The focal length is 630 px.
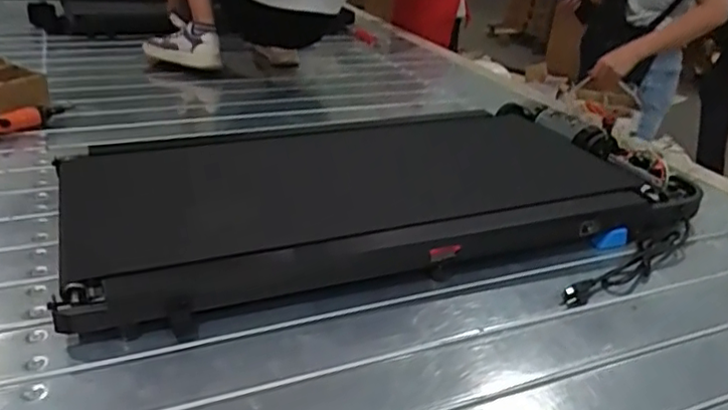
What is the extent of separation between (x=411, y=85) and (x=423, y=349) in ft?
4.557

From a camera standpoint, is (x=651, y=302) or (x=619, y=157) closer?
(x=651, y=302)

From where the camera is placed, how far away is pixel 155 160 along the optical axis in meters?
1.147

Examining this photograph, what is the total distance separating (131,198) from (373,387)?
0.600m

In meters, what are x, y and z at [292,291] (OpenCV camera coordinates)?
(-0.097, 0.117, 0.849)

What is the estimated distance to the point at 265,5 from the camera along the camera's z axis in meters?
1.675

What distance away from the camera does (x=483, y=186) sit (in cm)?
156.4

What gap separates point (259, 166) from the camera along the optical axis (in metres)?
1.259

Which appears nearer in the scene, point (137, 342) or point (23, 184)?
point (137, 342)

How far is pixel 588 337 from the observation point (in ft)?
2.748

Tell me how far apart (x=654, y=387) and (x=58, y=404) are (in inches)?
26.66

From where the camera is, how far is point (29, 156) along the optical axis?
4.177 feet

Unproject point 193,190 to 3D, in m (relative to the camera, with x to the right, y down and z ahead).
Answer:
(-0.329, -0.028, 1.216)

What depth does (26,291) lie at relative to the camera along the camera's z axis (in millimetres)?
860

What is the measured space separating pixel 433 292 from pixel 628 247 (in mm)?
395

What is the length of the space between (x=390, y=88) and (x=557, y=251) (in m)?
1.120

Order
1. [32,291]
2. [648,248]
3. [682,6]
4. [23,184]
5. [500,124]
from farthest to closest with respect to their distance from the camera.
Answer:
[682,6] → [500,124] → [23,184] → [648,248] → [32,291]

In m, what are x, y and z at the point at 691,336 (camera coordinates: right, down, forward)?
(0.451, 0.181, 0.869)

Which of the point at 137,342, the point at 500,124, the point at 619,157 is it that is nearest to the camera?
the point at 137,342

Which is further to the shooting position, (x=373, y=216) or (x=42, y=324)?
(x=373, y=216)

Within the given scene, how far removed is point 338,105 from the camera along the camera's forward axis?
1854mm

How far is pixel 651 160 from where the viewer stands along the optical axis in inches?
47.90

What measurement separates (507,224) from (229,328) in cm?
44.8
